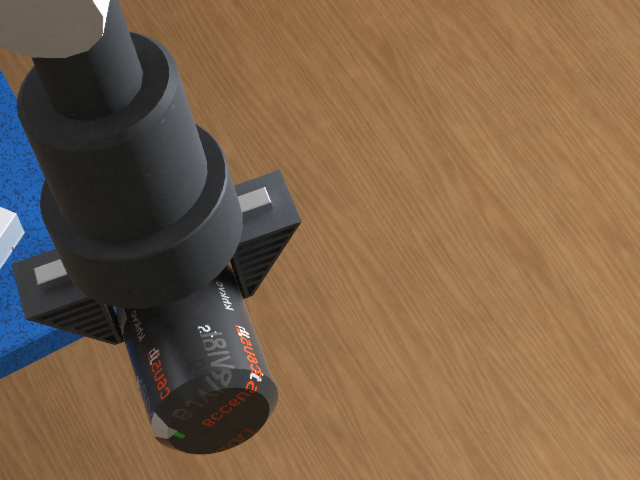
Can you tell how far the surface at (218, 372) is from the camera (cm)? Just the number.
72.9

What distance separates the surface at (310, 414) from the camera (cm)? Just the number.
188.5

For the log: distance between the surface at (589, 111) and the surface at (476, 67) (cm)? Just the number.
15.8

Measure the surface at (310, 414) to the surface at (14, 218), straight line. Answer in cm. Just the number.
82.3

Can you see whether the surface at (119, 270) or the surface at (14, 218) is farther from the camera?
surface at (14, 218)

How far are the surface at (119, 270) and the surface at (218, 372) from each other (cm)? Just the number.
6.8

